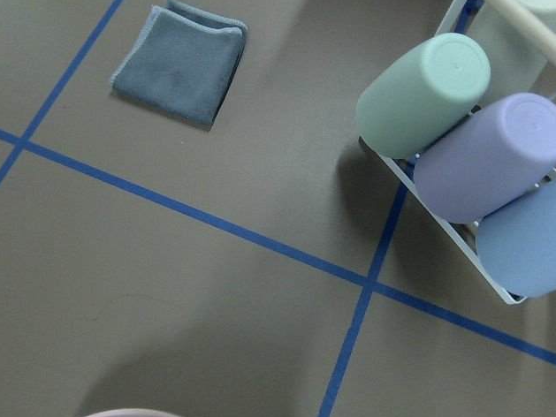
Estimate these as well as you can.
Query: Where along the depth axis is the spot at column 239, row 366, counting from the camera? Round it. Reply in plain English.
Result: In this image, the depth of the spot at column 239, row 366 is roughly 38 cm.
Query: Estimate, in the real 3D scene, the distance from the spot at column 537, row 154 to the spot at column 239, row 366. Round it. Reply in plain English.
Result: The distance of the spot at column 537, row 154 from the spot at column 239, row 366 is about 30 cm.
Query: Along the viewing direction, how far away is the spot at column 84, row 236? Round it. Reply in plain English.
Result: In camera coordinates, the spot at column 84, row 236 has a depth of 42 cm.
Query: Give me the range from the camera to the spot at column 540, row 327. Round it. Reply in plain English.
Result: Seen from the camera, the spot at column 540, row 327 lies at a depth of 38 cm.
